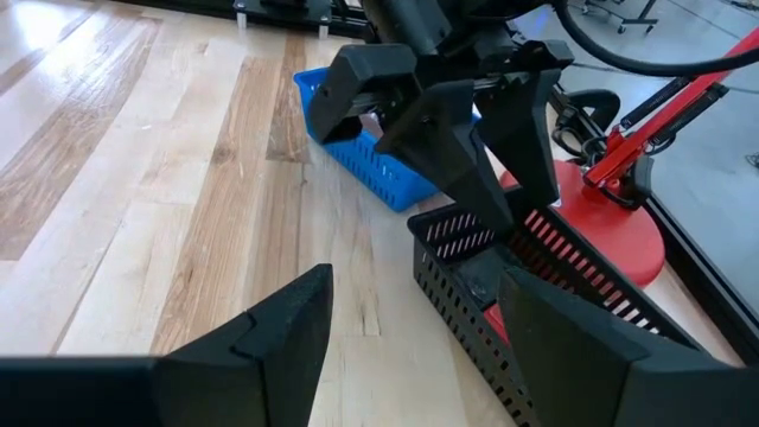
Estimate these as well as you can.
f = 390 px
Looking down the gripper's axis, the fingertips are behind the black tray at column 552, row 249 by 0.154 metres.
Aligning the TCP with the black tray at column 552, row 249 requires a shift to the right.
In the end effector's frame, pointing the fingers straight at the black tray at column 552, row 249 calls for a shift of 0.112 metres to the right and 0.064 metres down.
